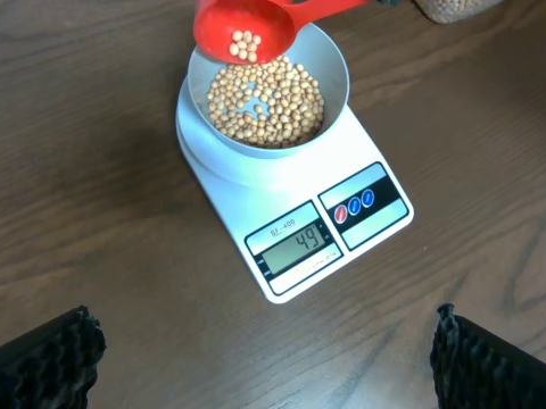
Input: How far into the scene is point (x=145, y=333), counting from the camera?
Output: 11.5 inches.
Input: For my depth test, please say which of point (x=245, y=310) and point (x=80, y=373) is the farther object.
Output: Point (x=245, y=310).
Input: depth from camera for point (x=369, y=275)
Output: 12.7 inches.
